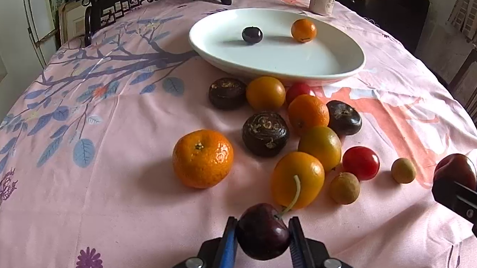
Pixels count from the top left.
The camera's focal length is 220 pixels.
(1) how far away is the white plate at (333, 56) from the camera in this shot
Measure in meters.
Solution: about 0.300 m
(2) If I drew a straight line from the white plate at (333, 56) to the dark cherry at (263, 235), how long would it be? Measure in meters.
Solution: about 0.305 m
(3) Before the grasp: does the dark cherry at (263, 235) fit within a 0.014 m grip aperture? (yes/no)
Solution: no
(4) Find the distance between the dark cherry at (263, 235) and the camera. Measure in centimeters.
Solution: about 10.1 cm
